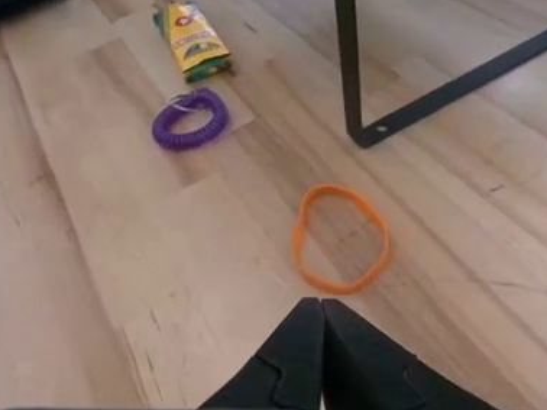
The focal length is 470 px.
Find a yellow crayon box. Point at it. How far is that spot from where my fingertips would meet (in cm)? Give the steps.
Where the fingertips would meet: pixel (328, 316), depth ≈ 10.9 cm
Yellow crayon box: pixel (197, 47), depth ≈ 34.8 cm
Forward = object depth − fingertip depth = 34.8 − 10.9 = 23.9 cm
Right of the fingertips ≈ -7.4 cm
Down from the fingertips ≈ -16.0 cm
Distance = √(forward² + right² + down²) = √(23.9² + (-7.4)² + (-16.0)²) = 29.7 cm
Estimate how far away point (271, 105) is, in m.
0.32
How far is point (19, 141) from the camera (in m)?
0.34
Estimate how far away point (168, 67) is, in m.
0.36
